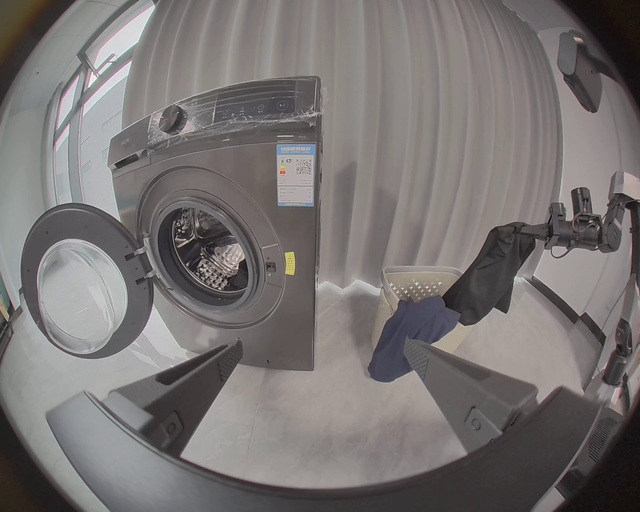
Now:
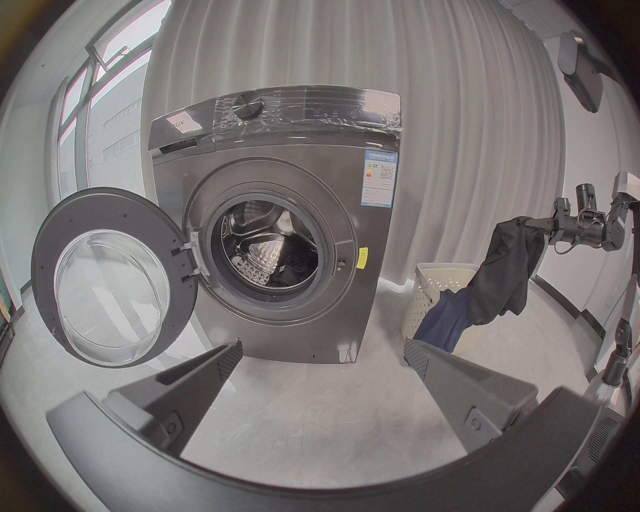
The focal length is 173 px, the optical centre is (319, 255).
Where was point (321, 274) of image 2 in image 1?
[253, 279]
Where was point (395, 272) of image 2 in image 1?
[374, 274]
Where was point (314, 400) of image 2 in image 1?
[266, 406]
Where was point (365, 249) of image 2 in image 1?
[291, 254]
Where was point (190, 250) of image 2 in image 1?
[144, 254]
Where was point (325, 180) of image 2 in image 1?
[239, 182]
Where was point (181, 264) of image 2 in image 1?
[134, 267]
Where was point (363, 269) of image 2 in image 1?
[293, 275]
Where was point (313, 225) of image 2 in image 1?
[235, 229]
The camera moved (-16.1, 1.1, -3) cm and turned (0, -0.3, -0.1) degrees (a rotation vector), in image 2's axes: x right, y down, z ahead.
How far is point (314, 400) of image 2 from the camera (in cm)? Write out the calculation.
Same point in image 1: (266, 406)
Lens distortion: too large to triangulate
Depth by eye ≈ 49.0 cm
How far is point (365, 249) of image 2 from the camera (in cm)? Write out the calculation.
Same point in image 1: (291, 254)
Lens distortion: small
Without the rotation = (291, 254) rotated by (0, 0.3, 0.1) degrees = (292, 254)
Shift in x = 292 − 365 = -73 px
Pixels from centre = 292 − 319 = -27 px
Depth = (focal length × move right − pixels from centre × move ahead) ÷ shift = (173 × (-16.1) − (-27) × (-3)) ÷ (-73) = (-2785.3 − 81) ÷ (-73) = -2866.3 ÷ (-73) = 39.3 cm
